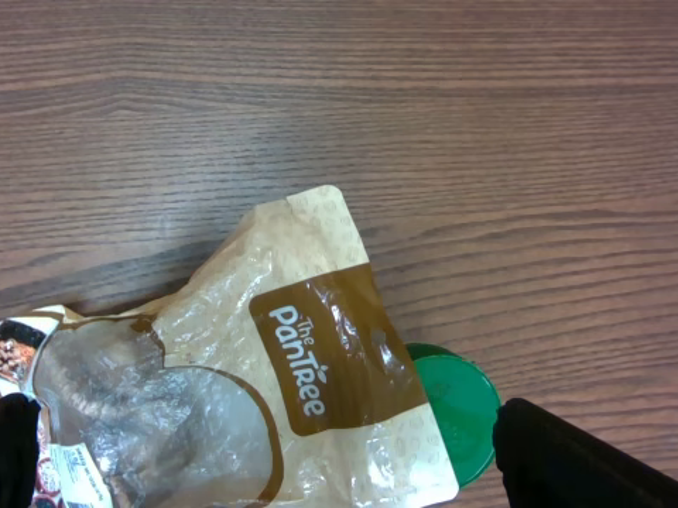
the green-lidded jar side-to-side offset from the jaws: Right: 3 inches.
end effector approach distance the green-lidded jar: 4 inches.
